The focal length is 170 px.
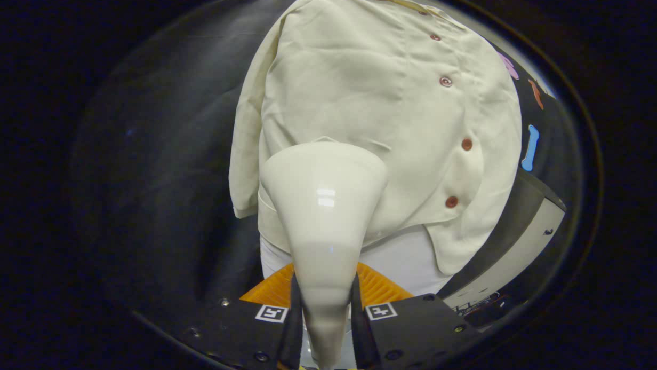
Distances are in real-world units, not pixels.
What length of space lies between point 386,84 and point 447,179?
116mm

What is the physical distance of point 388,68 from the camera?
0.351 feet

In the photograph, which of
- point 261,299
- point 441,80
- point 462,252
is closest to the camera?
point 261,299

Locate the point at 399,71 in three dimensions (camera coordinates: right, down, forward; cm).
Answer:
(6.1, -11.4, 10.7)

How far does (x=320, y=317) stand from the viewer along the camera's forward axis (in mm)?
81

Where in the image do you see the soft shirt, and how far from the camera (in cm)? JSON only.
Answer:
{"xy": [377, 99], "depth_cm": 12.4}

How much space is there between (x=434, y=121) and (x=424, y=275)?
8.48 inches

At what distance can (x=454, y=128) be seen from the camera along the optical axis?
11.9cm

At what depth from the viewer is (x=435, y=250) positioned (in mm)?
162

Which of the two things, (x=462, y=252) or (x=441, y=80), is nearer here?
(x=441, y=80)

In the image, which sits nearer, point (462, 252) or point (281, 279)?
point (281, 279)

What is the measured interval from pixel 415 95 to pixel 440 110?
1.11 inches

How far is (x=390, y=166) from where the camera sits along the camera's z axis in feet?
0.45

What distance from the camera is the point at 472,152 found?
0.405ft

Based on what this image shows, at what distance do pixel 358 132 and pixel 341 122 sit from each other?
0.056 ft

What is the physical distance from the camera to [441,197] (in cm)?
14.6

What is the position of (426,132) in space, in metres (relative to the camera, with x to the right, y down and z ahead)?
(0.084, -0.053, 0.124)

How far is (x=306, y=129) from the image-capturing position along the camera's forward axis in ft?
0.46
